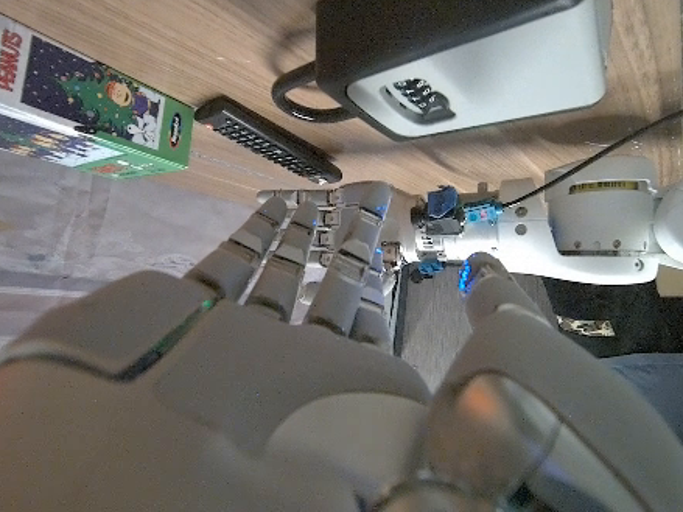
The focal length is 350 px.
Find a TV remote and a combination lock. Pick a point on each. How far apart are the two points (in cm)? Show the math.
TV remote: pixel (265, 142), depth ≈ 33.7 cm
Combination lock: pixel (475, 38), depth ≈ 13.5 cm
Gap across the image ≈ 12.7 cm
Depth gap = 33.7 − 13.5 = 20.2 cm
Total distance = √(gap across the image² + depth gap²) = √(12.7² + 20.2²) = 23.9 cm
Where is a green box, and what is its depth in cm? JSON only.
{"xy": [55, 92], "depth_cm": 24.1}
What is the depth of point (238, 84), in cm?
27.2
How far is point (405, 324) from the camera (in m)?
2.351
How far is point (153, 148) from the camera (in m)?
0.295
